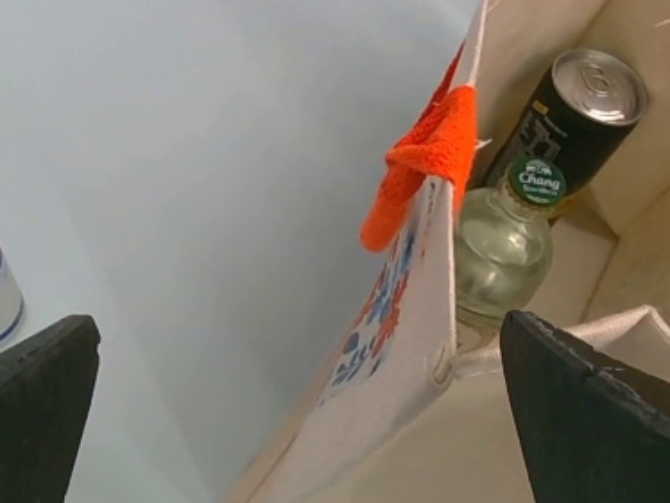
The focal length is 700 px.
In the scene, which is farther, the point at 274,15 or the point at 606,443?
the point at 274,15

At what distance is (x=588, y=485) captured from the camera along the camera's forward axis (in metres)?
0.107

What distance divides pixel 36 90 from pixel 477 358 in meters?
0.445

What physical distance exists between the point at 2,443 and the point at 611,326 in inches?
5.75

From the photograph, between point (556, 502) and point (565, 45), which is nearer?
point (556, 502)

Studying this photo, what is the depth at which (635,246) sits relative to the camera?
1.520 ft

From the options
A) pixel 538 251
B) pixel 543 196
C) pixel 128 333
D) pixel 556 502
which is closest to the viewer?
pixel 556 502

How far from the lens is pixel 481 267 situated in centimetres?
34.9

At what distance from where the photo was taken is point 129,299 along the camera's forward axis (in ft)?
1.424

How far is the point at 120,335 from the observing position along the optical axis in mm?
421

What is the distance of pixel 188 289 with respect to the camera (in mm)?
444

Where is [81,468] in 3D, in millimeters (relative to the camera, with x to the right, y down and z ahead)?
(-140, 119, 379)

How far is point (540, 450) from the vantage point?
129 millimetres

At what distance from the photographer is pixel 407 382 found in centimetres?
17.9

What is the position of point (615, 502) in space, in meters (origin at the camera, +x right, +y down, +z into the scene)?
(0.038, 0.034, 0.098)

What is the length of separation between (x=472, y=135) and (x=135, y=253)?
11.80 inches

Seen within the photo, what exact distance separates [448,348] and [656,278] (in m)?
0.308

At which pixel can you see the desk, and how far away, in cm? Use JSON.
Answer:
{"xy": [174, 43], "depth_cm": 54.9}
